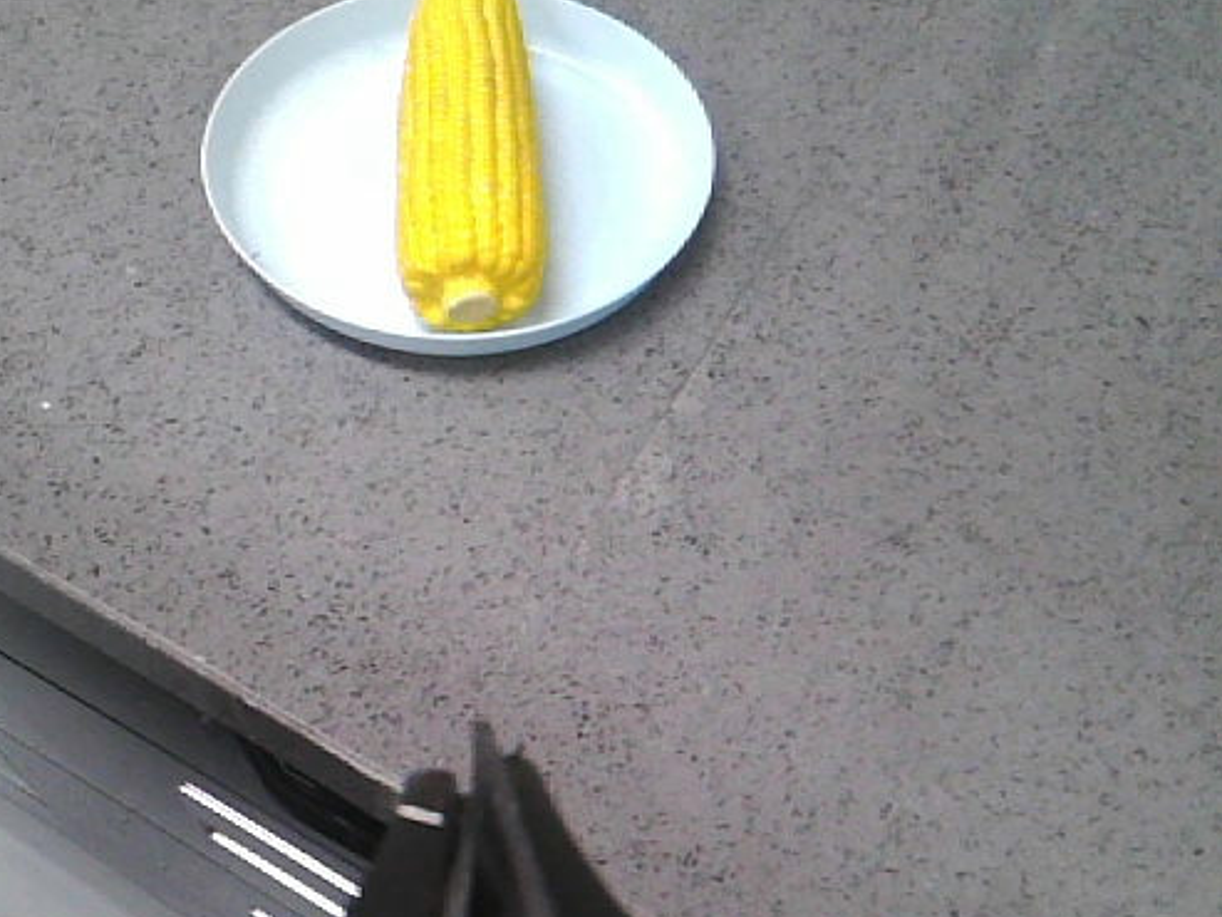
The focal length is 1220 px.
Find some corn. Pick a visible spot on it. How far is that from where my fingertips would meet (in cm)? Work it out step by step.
Where the fingertips would meet: at (487, 861), depth ≈ 11.7 cm
Corn: at (472, 209), depth ≈ 38.5 cm
Ahead = object depth - fingertip depth = 38.5 - 11.7 = 26.8 cm
Right of the fingertips ≈ 0.2 cm
Down from the fingertips ≈ -13.2 cm
Distance = √(ahead² + right² + down²) = √(26.8² + 0.2² + (-13.2)²) = 29.9 cm
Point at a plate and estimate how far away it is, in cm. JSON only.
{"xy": [301, 132], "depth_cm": 47.0}
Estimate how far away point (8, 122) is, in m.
0.477
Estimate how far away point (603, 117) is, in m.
0.475
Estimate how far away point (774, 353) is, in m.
0.417
